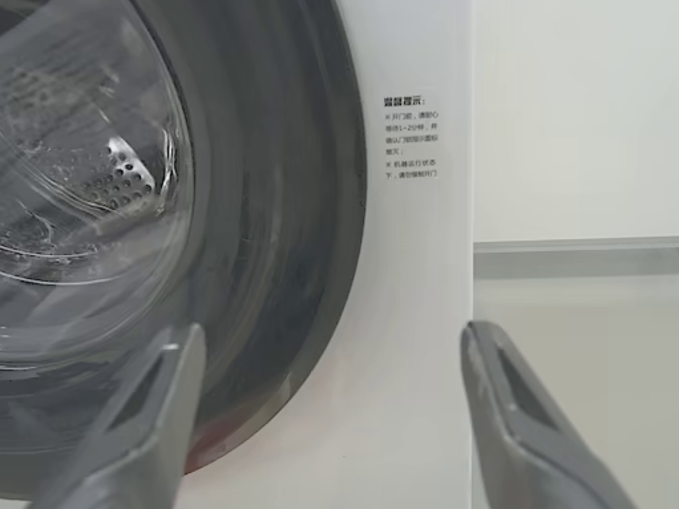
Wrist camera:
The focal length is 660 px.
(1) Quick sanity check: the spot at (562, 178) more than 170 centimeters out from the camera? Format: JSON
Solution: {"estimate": false}
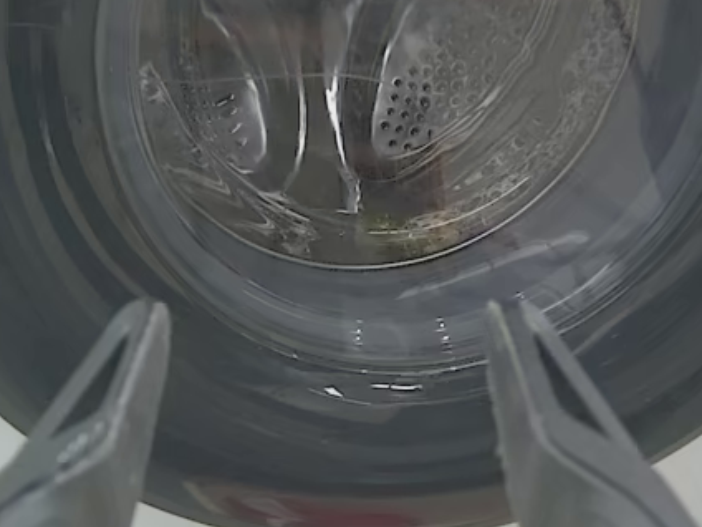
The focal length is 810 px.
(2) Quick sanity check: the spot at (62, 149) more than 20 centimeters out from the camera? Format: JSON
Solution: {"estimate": true}
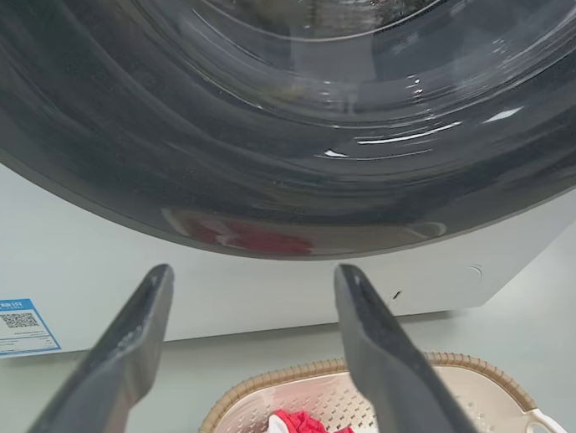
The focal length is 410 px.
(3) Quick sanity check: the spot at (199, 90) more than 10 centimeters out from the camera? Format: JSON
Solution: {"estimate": true}
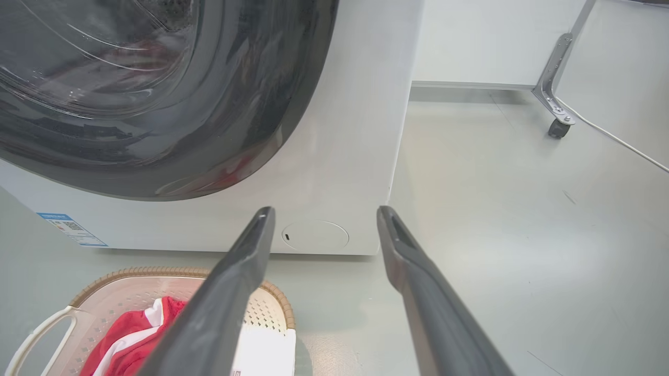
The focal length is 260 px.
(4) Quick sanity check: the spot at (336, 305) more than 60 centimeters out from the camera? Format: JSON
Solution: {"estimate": false}
